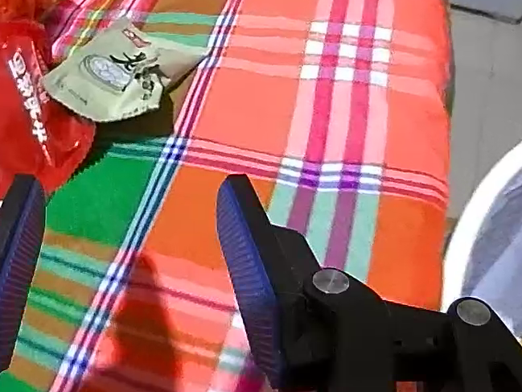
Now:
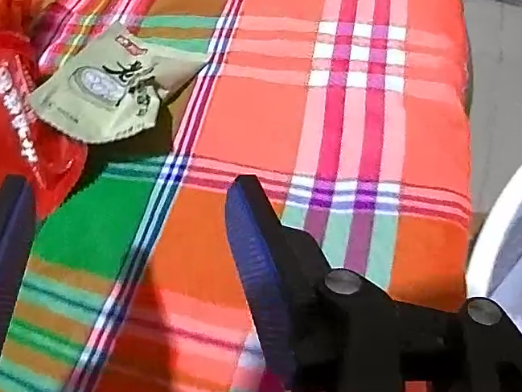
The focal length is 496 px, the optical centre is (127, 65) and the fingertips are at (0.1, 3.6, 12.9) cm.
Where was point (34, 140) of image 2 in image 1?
[45, 120]
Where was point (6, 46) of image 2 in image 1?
[21, 33]
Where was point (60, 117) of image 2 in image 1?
[71, 98]
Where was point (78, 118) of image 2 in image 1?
[87, 100]
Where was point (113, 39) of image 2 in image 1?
[119, 31]
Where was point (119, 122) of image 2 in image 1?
[125, 104]
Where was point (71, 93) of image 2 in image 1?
[81, 77]
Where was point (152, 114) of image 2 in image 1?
[156, 97]
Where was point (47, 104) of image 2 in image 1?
[59, 85]
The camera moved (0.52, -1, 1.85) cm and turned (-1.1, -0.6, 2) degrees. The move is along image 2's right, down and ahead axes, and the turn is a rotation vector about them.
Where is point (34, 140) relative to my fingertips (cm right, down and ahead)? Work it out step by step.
Same point in image 1: (45, 120)
Lens distortion: small
Corrected for the turn = (45, 120) rotated by (1.1, 0.6, -2) degrees = (52, 113)
Parallax in y = 113 - 140 = -27 px
Pixels from centre = 113 - 65 = 48 px
Depth = (focal length * move down - pixels from centre * move ahead) / parallax = (496 * (-1) - 48 * 1.85) / (-27) = (-496 - 88.8) / (-27) = -584.8 / (-27) = 21.7 cm
Right of the camera = (x - centre x) * depth / focal length = (34 - 127) * 21.7 / 496 = -4.1 cm
Down from the camera = (y - centre y) * depth / focal length = (140 - 65) * 21.7 / 496 = 3.3 cm
From the fingertips = (right, down, depth) - fingertips = (-4.1, 3.3, 21.7) - (0.1, 3.6, 12.9) = (-4.2, -0.3, 8.8) cm
If I closed now, would that point be between the fingertips? no
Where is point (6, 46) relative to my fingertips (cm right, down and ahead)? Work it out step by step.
Same point in image 1: (21, 33)
Lens distortion: small
Corrected for the turn = (21, 33) rotated by (1.1, 0.6, -2) degrees = (25, 27)
Parallax in x = 25 - 6 = 19 px
Pixels from centre = 25 - 127 = -102 px
Depth = (focal length * move right - pixels from centre * move ahead) / parallax = (496 * 0.52 - (-102) * 1.85) / 19 = (257.92 - (-188.7)) / 19 = 446.62 / 19 = 23.5 cm
Right of the camera ~ -5.9 cm
Down from the camera ~ -0.9 cm
From the fingertips = (right, down, depth) - fingertips = (-5.9, -0.9, 23.5) - (0.1, 3.6, 12.9) = (-6.0, -4.5, 10.6) cm
If I closed now, would that point be between the fingertips? no
